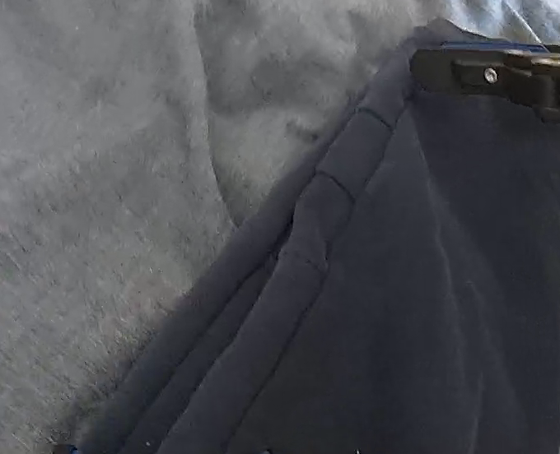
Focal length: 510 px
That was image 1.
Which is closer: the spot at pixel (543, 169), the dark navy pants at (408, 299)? The dark navy pants at (408, 299).
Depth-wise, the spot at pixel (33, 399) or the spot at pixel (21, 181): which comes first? The spot at pixel (33, 399).
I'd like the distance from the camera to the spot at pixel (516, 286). 0.188 metres.
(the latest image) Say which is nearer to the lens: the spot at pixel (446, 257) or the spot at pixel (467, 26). The spot at pixel (446, 257).
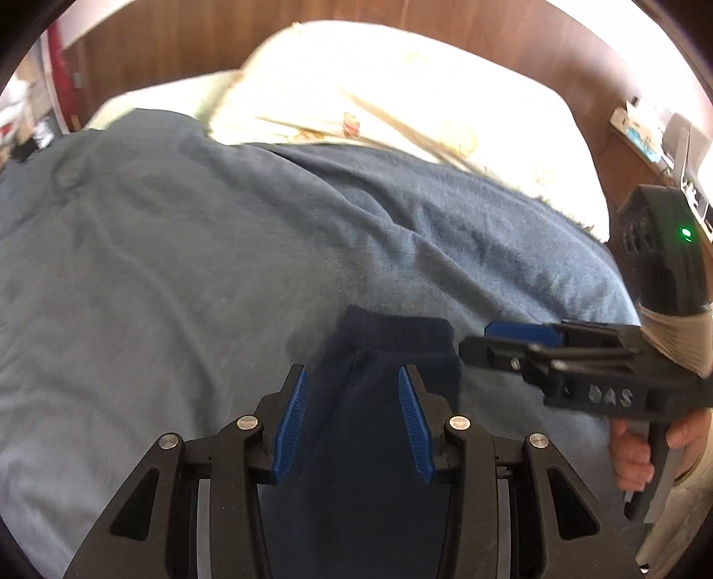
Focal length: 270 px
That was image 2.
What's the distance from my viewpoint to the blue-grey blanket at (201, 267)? 0.231 metres.
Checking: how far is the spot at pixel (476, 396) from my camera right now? 0.207 metres.
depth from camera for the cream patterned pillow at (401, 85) 0.255 metres.
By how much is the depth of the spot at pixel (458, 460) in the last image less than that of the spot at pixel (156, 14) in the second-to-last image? 0.136 metres.
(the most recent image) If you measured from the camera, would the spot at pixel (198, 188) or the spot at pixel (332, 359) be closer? The spot at pixel (332, 359).
